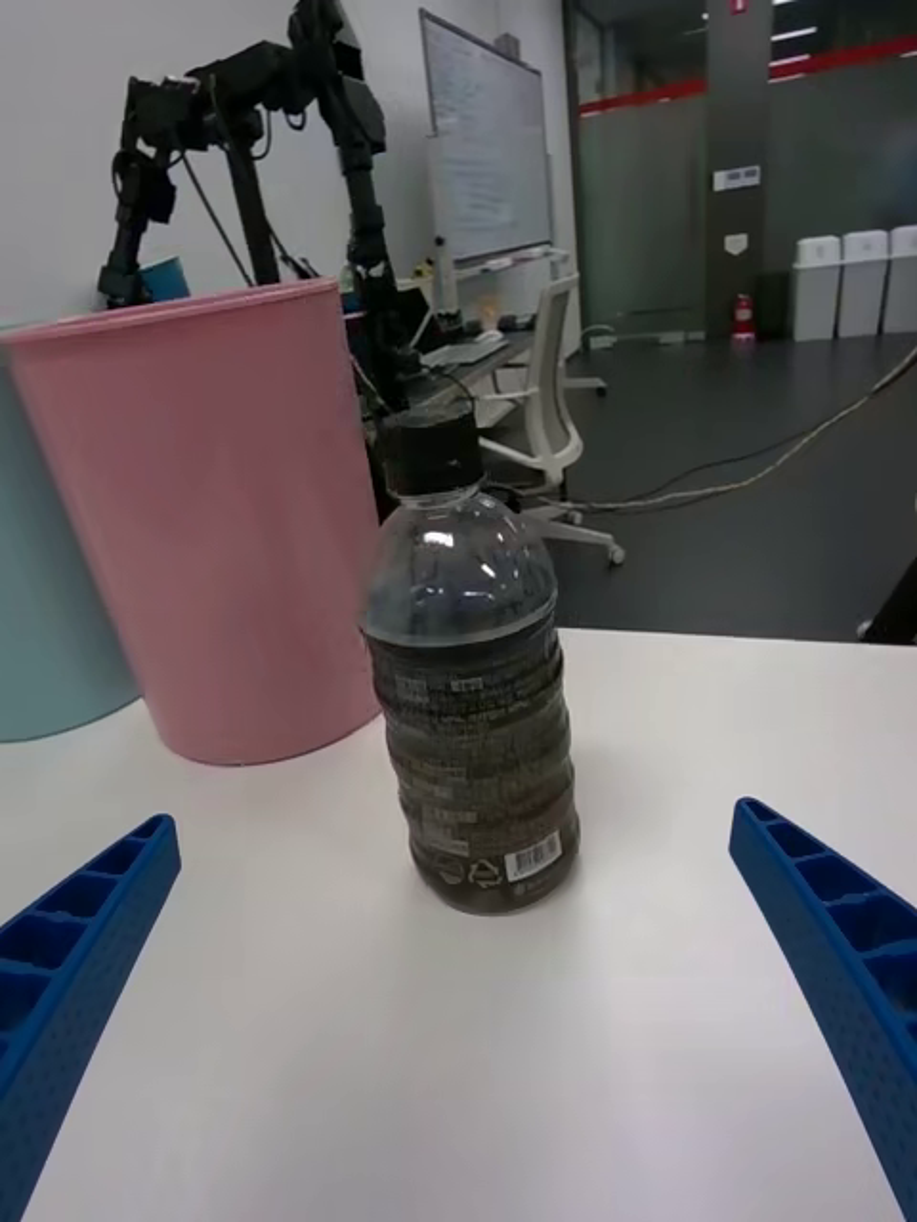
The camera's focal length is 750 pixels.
The photo shows the pink bin at [224, 493], relative to the light blue bin at [58, 652], on the right.
Taking the pink bin at [224, 493] as reference, the bottle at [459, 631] appears on the right side in the photo.
the depth move for the light blue bin at [58, 652] to reach the bottle, relative to the camera, is closer
